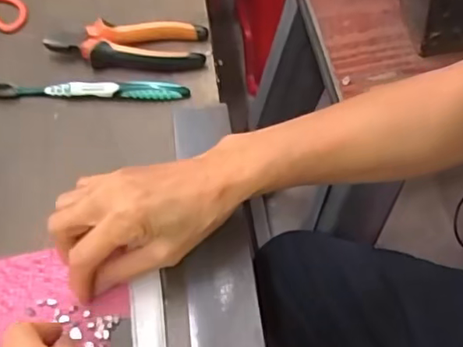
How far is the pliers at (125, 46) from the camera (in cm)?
54.9
